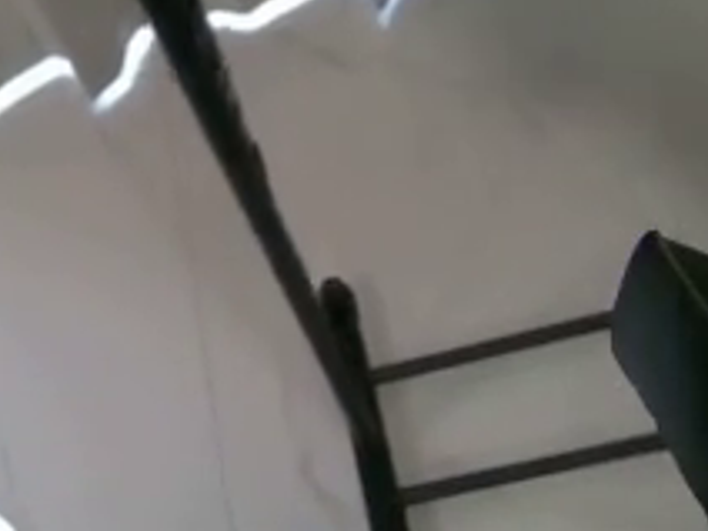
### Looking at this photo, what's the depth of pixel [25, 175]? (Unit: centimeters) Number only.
146.6

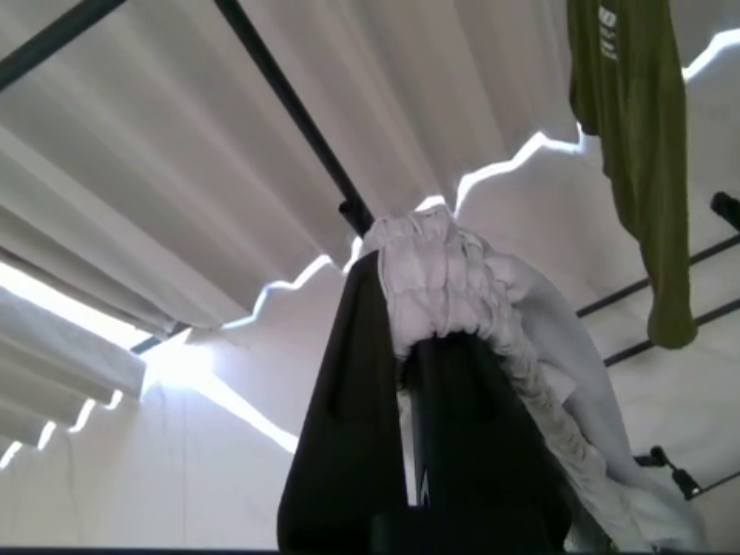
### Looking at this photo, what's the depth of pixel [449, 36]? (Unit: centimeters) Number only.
128.9

